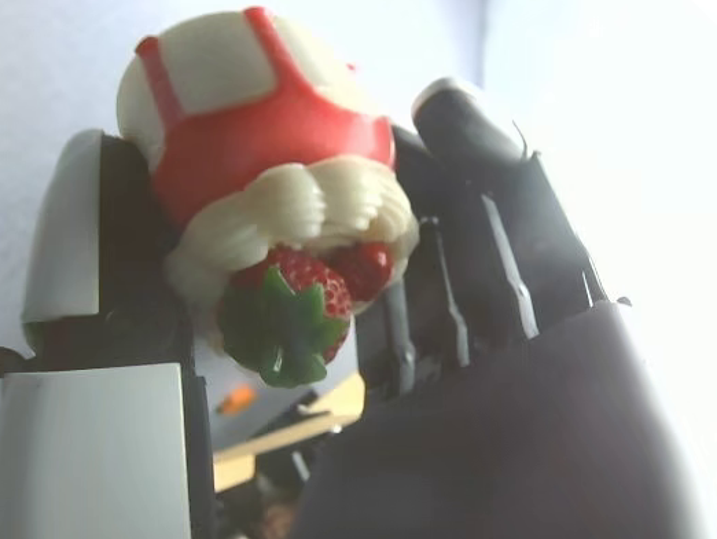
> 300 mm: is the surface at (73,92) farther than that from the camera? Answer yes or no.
No
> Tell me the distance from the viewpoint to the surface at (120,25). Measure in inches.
8.2 in
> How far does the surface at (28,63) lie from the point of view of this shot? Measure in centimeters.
20.0 cm
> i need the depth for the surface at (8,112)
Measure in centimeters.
21.0 cm
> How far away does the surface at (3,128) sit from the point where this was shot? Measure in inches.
8.4 in
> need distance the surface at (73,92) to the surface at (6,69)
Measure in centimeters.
2.6 cm
